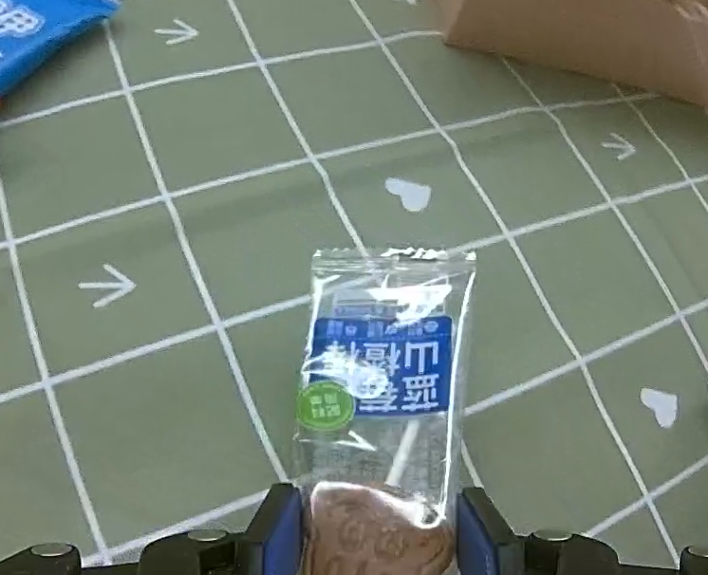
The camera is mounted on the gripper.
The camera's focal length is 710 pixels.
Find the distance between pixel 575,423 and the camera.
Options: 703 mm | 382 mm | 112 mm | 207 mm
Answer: 207 mm
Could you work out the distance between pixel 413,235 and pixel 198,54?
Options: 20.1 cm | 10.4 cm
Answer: 10.4 cm
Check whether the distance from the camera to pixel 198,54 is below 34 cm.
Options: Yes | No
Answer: Yes
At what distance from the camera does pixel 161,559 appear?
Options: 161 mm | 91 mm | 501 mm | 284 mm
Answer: 91 mm
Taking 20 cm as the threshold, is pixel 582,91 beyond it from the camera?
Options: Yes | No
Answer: Yes
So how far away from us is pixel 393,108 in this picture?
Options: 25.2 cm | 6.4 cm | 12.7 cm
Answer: 25.2 cm
